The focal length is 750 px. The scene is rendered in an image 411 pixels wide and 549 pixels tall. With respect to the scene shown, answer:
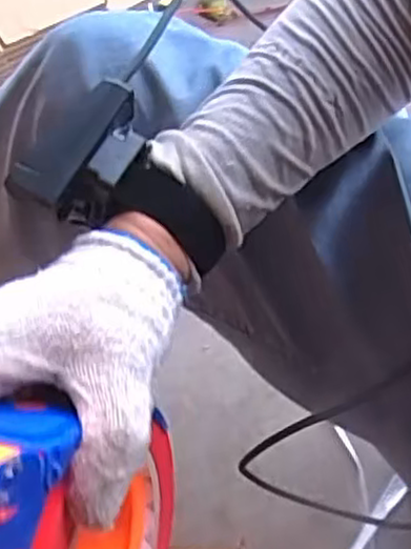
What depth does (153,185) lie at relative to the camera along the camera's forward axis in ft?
1.14

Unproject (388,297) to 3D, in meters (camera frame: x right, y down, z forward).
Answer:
(0.105, 0.012, 0.439)

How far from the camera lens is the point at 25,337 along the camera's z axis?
0.963ft

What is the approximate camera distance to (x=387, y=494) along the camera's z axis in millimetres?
662

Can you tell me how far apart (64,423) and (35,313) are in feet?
0.14

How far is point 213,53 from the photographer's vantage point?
0.43m

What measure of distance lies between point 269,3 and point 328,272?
2.063ft

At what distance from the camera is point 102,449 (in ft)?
0.90

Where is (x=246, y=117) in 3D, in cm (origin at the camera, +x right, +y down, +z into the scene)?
(2.0, -7.5, 34.8)

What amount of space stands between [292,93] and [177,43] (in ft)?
0.36

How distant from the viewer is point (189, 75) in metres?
0.42

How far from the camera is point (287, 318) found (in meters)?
0.47

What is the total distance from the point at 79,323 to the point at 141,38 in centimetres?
20.3

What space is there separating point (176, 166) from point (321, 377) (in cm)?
18.8

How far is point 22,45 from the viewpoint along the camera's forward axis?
74.4cm

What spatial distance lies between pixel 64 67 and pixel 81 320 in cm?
19.9

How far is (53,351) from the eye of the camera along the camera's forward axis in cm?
29.4

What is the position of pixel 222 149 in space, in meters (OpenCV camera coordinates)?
(0.008, -0.058, 0.343)
